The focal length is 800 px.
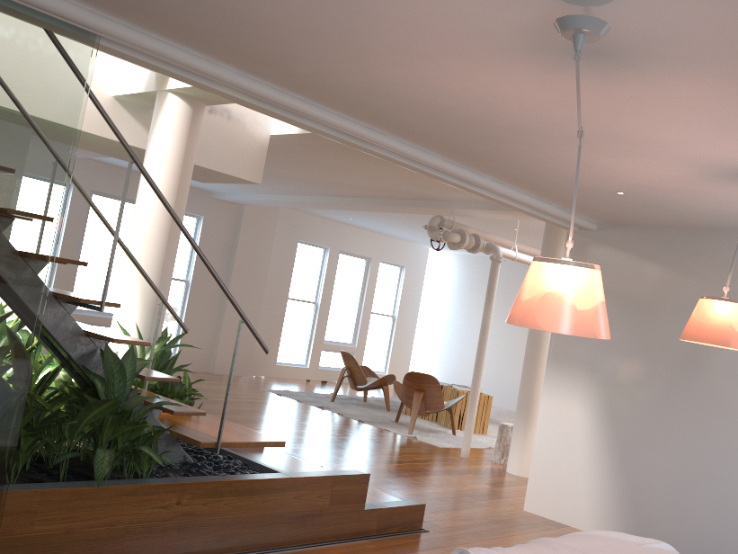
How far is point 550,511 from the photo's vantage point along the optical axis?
20.3 ft

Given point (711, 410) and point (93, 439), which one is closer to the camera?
point (93, 439)

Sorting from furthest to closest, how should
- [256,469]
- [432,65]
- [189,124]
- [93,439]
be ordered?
[189,124] > [256,469] > [93,439] > [432,65]

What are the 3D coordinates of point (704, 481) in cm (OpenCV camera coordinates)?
(230, 140, 543)

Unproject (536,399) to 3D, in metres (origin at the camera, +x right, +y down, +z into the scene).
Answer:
(1.66, 1.22, 7.90)

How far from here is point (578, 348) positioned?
6.23 meters

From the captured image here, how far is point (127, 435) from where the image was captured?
12.6ft

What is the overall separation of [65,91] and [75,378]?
158cm

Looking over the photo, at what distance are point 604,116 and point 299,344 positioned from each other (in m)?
10.8

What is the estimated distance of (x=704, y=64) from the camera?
8.56 ft

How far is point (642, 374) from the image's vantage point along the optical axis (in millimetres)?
5846

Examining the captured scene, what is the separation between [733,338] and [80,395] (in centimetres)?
328

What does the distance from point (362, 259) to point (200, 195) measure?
3728mm

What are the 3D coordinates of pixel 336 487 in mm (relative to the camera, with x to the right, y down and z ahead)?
(-187, 1227, 4690)

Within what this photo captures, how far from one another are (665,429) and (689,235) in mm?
1416

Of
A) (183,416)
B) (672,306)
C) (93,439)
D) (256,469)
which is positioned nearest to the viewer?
(93,439)

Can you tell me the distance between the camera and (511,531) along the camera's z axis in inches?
220

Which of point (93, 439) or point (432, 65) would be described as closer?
point (432, 65)

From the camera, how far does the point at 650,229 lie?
596cm

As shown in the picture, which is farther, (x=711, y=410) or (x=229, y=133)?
(x=229, y=133)

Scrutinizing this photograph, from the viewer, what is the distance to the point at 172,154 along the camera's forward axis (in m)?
5.35

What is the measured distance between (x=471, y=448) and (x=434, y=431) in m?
0.89

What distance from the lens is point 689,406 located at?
18.3ft
